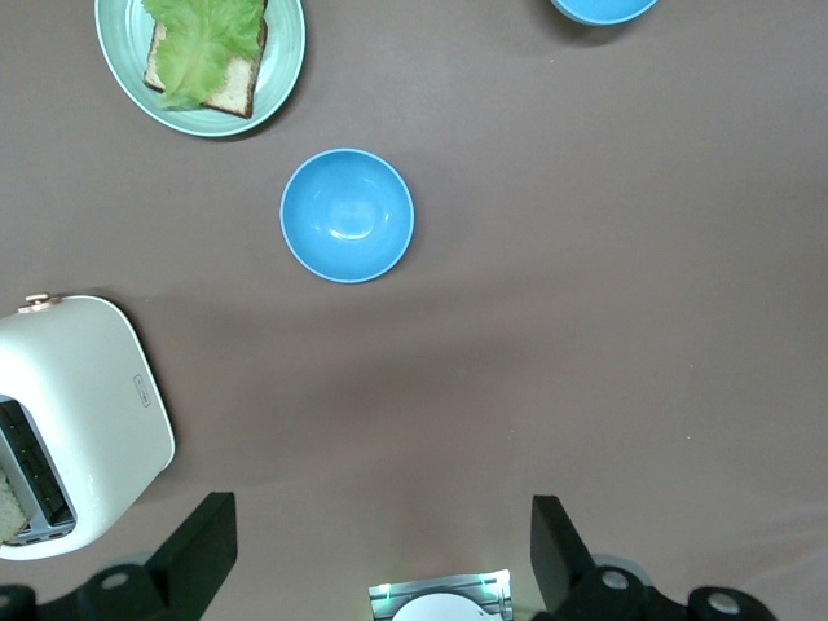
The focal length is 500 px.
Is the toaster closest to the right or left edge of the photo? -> left
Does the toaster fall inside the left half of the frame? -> yes
